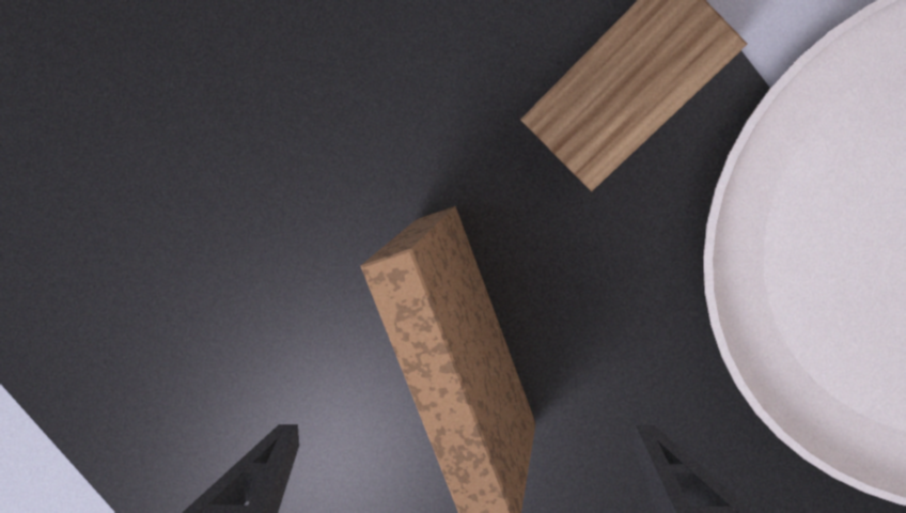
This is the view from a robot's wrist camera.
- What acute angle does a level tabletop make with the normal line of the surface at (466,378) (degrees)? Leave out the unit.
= 1
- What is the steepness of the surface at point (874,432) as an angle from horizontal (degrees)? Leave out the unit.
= 17
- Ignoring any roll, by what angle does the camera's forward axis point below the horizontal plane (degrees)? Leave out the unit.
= 73
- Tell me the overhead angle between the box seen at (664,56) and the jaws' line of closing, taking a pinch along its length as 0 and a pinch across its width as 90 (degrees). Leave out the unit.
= 46
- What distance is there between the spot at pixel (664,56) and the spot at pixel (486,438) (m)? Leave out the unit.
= 0.136
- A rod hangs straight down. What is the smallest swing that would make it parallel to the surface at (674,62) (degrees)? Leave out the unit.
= 90
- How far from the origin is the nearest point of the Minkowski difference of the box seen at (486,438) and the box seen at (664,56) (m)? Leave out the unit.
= 0.045
